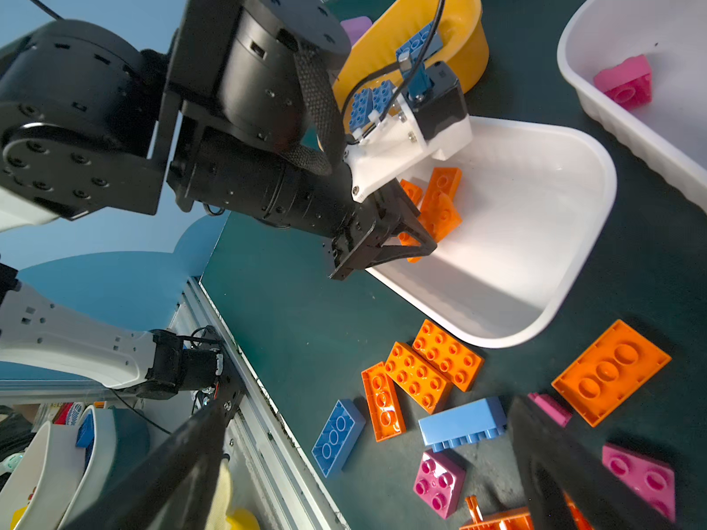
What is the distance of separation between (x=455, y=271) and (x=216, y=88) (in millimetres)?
253

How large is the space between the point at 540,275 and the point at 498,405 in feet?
0.353

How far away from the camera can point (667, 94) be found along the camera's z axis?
22.0 centimetres

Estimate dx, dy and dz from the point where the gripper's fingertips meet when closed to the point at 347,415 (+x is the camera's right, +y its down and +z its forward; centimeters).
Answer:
(-0.7, 11.0, 24.2)

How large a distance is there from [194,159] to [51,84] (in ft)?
0.187

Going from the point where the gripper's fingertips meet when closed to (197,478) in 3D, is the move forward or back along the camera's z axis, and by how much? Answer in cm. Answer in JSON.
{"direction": "back", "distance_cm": 1.7}

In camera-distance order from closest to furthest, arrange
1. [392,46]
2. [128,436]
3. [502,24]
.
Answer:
[502,24]
[392,46]
[128,436]

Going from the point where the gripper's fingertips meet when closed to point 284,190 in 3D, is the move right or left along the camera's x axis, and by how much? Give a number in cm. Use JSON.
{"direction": "left", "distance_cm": 4.6}

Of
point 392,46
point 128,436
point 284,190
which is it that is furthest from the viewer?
point 128,436

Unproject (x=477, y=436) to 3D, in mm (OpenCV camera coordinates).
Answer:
(97, 124, 239)

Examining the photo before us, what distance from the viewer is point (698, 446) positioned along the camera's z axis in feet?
0.589

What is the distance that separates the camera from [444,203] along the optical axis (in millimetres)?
312

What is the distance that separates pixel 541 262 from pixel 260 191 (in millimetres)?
236

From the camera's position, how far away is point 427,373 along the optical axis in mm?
282

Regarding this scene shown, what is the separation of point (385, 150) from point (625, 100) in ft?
0.691

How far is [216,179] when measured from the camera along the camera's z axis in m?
0.170

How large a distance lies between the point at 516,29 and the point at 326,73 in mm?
324

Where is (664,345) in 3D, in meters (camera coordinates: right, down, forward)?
(0.208, 0.050, 0.196)

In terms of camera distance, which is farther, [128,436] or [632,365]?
[128,436]

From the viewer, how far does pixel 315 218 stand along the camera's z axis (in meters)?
0.216

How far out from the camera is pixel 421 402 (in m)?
0.279

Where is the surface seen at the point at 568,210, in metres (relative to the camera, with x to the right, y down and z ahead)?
(0.186, -0.045, 0.249)

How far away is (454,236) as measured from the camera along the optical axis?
316 millimetres

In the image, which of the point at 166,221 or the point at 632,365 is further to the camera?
the point at 166,221

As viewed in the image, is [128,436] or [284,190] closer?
[284,190]

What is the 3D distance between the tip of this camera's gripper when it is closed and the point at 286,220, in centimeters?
14.1

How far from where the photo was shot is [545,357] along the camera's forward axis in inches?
9.42
